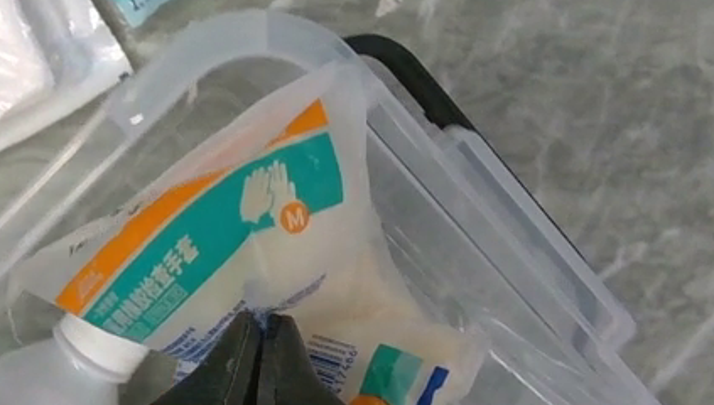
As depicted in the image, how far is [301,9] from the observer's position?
0.832 feet

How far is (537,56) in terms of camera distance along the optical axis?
27.8 centimetres

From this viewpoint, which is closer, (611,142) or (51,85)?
(51,85)

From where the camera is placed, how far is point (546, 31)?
277mm

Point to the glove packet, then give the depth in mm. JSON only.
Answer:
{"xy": [238, 233], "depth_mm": 141}

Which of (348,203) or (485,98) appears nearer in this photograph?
(348,203)

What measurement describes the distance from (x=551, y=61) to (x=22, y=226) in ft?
0.652

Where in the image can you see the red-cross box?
(508, 201)

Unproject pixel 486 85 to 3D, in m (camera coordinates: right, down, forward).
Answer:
(0.047, -0.043, 0.275)

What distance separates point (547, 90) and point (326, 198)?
0.161 metres

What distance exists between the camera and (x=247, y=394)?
9.8 cm

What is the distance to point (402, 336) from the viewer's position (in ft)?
0.539

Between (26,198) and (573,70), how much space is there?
20.2 cm

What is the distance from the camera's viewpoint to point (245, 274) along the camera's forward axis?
144 millimetres

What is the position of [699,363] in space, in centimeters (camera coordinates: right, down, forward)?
(14.5, 6.9, 32.1)

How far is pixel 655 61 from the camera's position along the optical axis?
29.0cm

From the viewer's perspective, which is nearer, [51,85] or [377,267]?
[377,267]

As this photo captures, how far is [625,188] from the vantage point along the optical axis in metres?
0.297
